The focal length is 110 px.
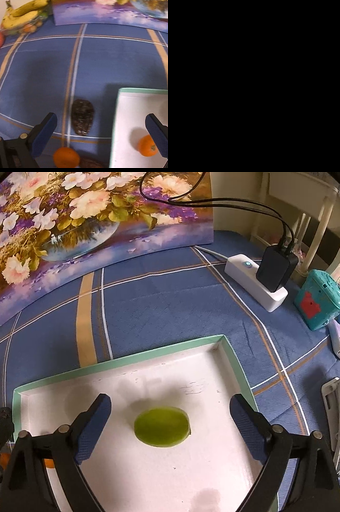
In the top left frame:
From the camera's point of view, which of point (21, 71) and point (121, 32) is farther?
point (121, 32)

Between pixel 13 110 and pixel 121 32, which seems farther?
pixel 121 32

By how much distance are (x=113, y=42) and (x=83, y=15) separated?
127mm

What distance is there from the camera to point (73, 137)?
154 mm

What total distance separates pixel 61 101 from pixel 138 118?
134 millimetres

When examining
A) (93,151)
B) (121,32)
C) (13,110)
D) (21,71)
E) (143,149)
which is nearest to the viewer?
(143,149)

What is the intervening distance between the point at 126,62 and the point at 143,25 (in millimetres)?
164

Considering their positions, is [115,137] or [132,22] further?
[132,22]

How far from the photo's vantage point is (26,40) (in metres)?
0.280

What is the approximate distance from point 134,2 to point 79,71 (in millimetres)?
239

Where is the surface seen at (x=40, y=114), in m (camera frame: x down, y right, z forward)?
(0.055, -0.079, 0.175)

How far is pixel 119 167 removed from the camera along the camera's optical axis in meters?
0.121

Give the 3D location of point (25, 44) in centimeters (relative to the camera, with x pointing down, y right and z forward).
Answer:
(-11.7, -18.3, 27.0)

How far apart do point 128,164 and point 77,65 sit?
20.1cm

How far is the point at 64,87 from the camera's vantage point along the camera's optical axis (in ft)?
0.632

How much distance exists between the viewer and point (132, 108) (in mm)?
160

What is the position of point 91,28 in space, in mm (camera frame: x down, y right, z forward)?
(-152, 16, 262)

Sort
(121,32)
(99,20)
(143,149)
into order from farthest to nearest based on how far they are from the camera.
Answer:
(99,20) → (121,32) → (143,149)

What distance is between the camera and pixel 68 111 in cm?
17.3

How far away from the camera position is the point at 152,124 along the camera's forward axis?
3.03 inches

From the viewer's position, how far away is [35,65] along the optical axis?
22.5 cm

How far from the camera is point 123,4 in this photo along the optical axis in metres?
0.213
